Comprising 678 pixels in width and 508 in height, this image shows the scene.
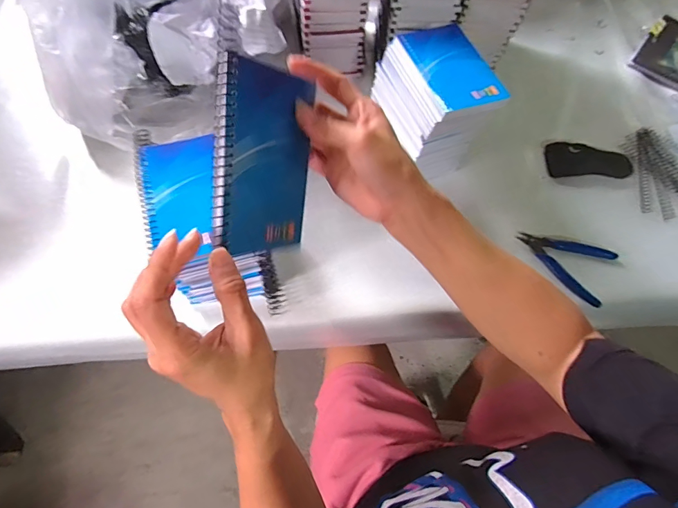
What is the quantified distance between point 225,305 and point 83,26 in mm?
410

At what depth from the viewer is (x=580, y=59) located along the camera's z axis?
2.173 feet

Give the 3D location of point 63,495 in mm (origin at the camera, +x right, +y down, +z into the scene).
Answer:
(-686, 602, 990)

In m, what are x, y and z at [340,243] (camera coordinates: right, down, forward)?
(0.001, -0.013, 0.494)

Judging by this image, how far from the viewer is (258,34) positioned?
17.26 inches

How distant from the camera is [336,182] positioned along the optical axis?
32.5cm

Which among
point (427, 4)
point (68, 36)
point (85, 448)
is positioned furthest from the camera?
point (85, 448)

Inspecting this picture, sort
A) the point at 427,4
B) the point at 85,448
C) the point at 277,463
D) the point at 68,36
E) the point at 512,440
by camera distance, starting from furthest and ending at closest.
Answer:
1. the point at 85,448
2. the point at 512,440
3. the point at 427,4
4. the point at 68,36
5. the point at 277,463

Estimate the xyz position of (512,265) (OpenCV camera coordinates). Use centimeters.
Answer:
(13.9, 0.9, 31.3)

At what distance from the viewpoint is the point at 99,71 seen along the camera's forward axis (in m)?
0.459

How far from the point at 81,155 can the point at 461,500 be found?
610mm

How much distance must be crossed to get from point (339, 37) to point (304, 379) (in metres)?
0.904

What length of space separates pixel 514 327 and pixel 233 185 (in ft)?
0.810

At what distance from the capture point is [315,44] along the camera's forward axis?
0.569 m

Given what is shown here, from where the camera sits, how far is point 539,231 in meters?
0.511

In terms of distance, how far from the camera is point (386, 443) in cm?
51.4

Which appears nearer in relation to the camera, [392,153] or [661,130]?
[392,153]

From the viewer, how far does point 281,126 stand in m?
0.279

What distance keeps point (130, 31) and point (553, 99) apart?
618mm

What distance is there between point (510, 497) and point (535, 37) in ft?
2.374

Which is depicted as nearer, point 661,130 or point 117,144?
point 117,144

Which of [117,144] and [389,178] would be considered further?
[117,144]

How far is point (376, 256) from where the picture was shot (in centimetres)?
48.5
